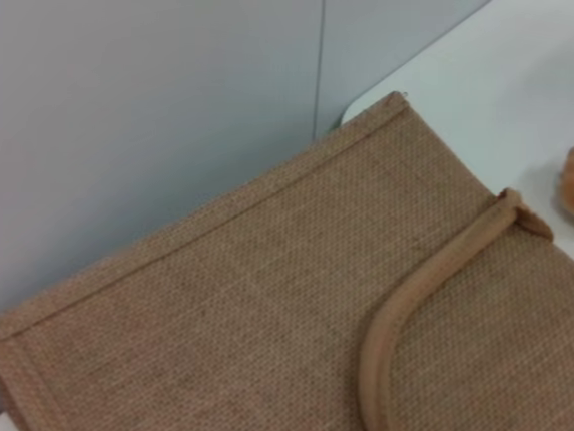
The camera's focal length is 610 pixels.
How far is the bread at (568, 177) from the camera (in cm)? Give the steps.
True size ≈ 3.3 cm
Endpoints: (568, 153), (568, 211)
Size in the image = 211 − 153 = 58 px
Depth = focal length × true size / size in the image = 610 × 3.3 / 58 = 34.7 cm
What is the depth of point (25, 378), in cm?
26.2
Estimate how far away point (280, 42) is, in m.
0.332
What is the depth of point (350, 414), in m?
0.257
